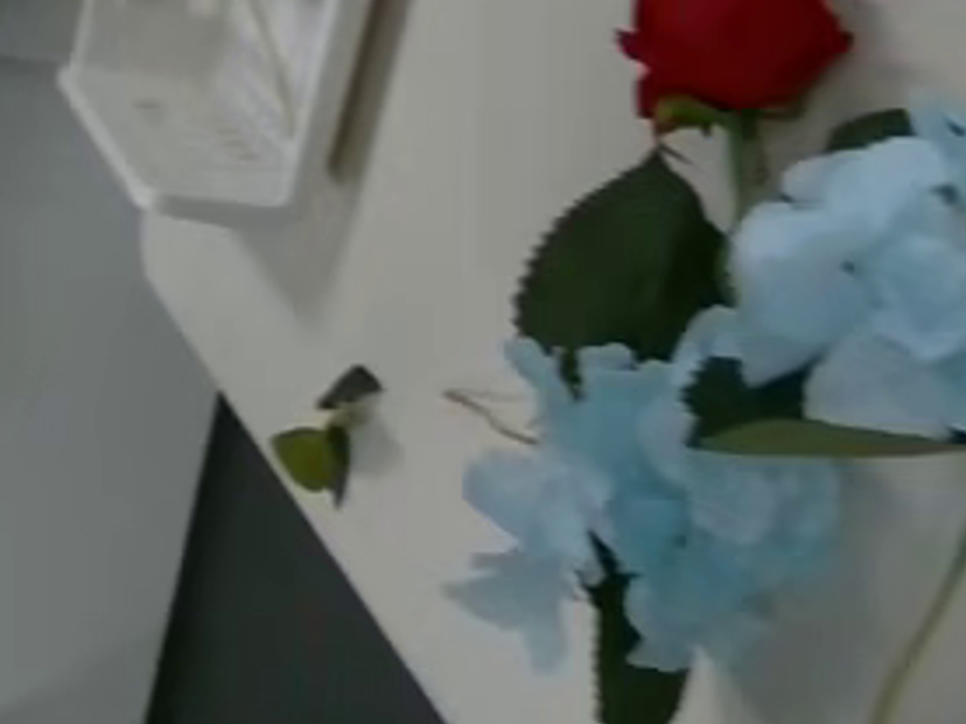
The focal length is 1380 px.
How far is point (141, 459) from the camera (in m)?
2.930
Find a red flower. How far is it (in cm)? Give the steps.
Pixel: (757, 22)
Edges: (623, 32), (833, 19)
Apparent span = sqrt((833 - 623)^2 + (32 - 19)^2) = 210 px
Physical span: about 7.6 cm
Depth = focal length * physical span / apparent span = 1380 * 7.6 / 210 = 49.9 cm
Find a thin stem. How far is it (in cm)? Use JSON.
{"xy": [887, 715], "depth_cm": 47.6}
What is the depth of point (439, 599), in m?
0.738
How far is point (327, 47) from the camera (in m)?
0.825
